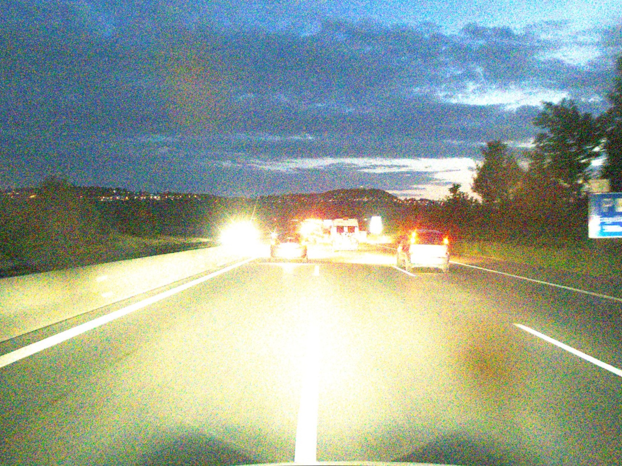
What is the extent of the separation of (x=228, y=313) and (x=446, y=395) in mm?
6247

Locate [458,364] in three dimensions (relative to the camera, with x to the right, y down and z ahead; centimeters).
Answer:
(173, 146, 732)

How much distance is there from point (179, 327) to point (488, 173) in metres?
54.6

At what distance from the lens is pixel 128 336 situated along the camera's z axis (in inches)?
355

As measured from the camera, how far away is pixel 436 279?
20045mm

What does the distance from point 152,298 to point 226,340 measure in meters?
5.48

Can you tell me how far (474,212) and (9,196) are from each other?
142 ft

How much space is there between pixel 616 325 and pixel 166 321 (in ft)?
24.8

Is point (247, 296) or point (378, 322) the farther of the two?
point (247, 296)

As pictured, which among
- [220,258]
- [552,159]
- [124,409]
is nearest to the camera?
[124,409]

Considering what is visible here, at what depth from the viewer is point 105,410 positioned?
5281mm

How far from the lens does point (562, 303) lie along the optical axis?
13804mm

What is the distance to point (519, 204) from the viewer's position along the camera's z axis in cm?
4891

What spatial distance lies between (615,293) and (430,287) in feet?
15.8

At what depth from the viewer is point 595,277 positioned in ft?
74.2

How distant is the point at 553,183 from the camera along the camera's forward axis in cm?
4286

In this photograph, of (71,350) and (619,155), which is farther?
(619,155)

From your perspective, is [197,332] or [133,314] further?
[133,314]

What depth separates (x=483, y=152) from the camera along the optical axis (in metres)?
61.0

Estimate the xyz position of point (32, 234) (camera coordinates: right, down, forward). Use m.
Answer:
(-27.18, 0.15, 61.75)

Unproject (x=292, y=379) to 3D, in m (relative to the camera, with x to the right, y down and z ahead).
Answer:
(-0.18, 1.44, 6.45)

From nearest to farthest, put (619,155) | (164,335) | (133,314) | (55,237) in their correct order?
1. (164,335)
2. (133,314)
3. (619,155)
4. (55,237)

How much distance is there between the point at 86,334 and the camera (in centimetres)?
908
